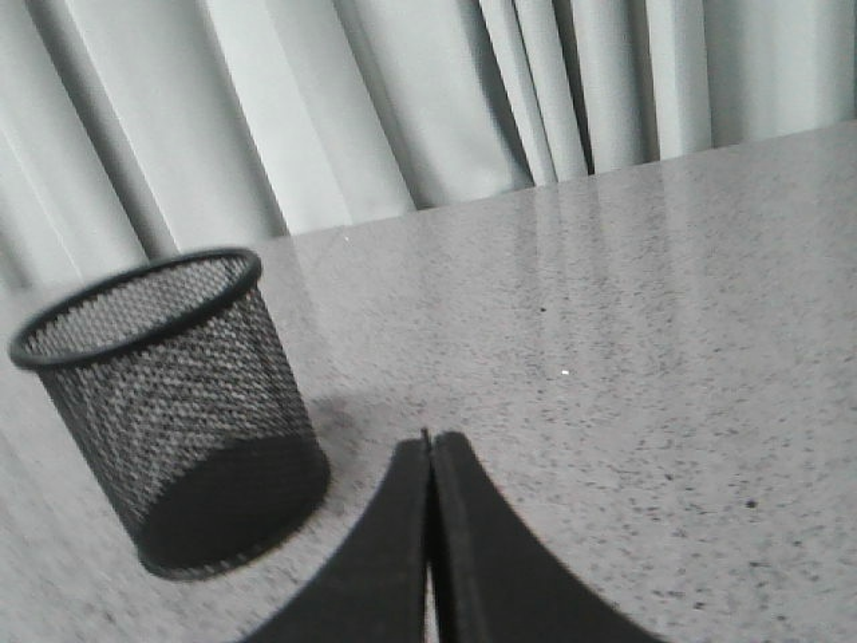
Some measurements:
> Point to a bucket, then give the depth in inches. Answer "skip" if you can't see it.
x=169, y=403, 8.6 in
